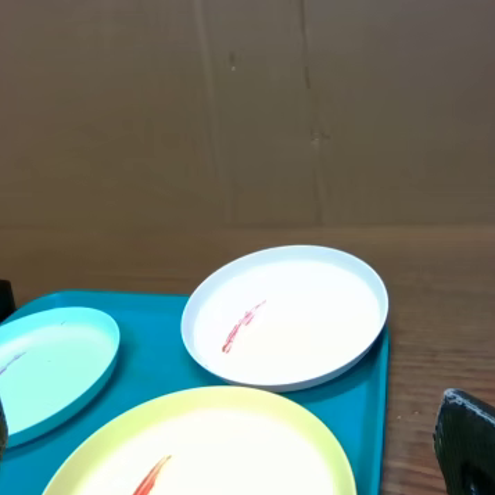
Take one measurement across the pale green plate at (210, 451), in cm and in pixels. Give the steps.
Physical size ≈ 16.9 cm
Opposite edges: (83, 442), (337, 442)
Apparent size = 337 - 83 = 254 px
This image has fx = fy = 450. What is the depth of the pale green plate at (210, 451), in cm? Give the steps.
Depth = focal length * physical size / apparent size = 450 * 16.9 / 254 = 29.9 cm
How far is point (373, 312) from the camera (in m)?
0.381
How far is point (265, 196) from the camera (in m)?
0.662
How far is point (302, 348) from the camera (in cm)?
38.3
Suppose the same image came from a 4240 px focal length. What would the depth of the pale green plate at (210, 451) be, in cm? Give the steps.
Depth = focal length * physical size / apparent size = 4240 * 16.9 / 254 = 282.1 cm
